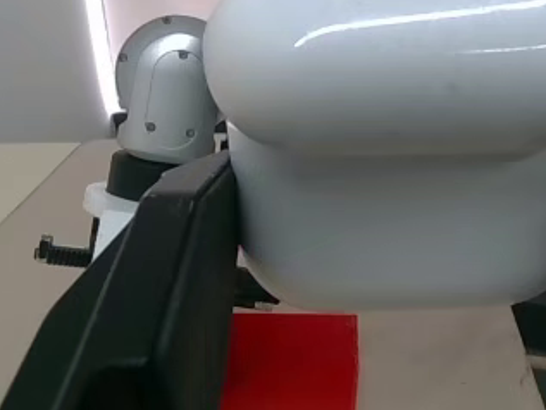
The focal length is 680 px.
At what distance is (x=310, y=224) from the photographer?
9.3cm

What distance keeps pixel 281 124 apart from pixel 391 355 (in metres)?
0.31

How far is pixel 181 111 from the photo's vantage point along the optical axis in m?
0.33

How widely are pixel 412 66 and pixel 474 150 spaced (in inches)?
0.58

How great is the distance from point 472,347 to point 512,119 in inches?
12.27

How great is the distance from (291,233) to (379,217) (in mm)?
12

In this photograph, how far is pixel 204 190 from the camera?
0.284 feet

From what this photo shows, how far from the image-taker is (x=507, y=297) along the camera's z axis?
0.313 feet

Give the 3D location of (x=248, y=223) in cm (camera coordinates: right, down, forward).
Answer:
(-0.3, 0.2, 9.8)

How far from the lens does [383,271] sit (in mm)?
95

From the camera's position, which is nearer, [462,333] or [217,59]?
[217,59]

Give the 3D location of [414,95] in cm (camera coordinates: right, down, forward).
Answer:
(1.6, -1.2, 7.5)

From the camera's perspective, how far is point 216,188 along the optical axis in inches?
3.50

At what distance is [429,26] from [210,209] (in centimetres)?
3.4

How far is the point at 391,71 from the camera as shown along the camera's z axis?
74 millimetres

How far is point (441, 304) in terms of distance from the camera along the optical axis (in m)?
0.10

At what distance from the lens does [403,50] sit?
7.4cm

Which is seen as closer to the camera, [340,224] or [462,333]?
[340,224]

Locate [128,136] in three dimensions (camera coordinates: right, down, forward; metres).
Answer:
(-0.070, -0.034, 0.341)

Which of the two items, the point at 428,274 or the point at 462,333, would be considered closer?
the point at 428,274
